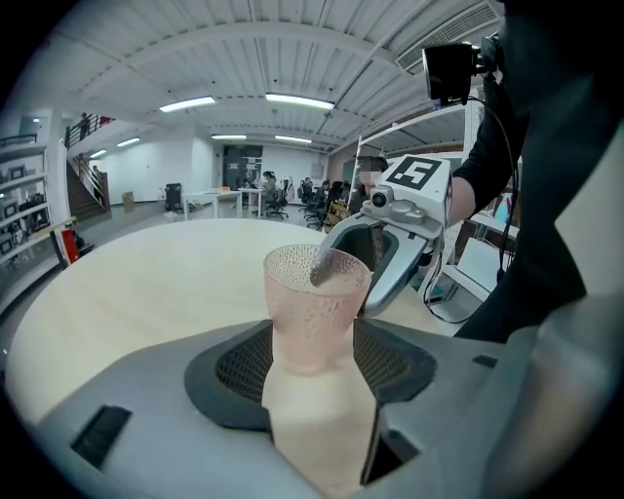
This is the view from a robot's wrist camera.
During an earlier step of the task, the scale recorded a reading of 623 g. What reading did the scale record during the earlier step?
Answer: 623 g
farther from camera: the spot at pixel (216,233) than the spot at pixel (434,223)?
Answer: yes
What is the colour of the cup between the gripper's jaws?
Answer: Translucent pale pink
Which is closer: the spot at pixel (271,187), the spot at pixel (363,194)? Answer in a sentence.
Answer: Of the spot at pixel (271,187) and the spot at pixel (363,194), the shallower in depth is the spot at pixel (363,194).
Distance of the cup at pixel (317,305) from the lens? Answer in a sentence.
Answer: From the look of it, the cup at pixel (317,305) is 78 millimetres from the camera.
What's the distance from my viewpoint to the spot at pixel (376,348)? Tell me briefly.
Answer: The spot at pixel (376,348) sits 69 millimetres from the camera.
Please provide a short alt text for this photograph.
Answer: A gripper's jaws surround a textured translucent cup while a second gripper reaches towards it in a large workspace.
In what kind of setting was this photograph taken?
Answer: A large indoor office or workshop
